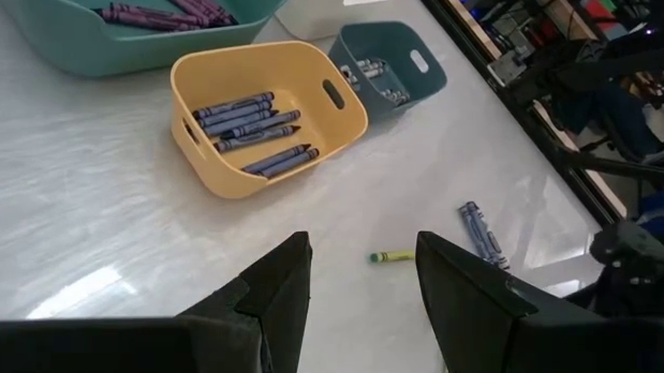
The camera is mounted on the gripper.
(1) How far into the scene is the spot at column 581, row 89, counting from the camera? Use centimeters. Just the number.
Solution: 56.8
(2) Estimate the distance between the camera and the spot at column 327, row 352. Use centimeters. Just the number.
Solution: 26.1
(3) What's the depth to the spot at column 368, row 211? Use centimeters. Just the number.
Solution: 35.3
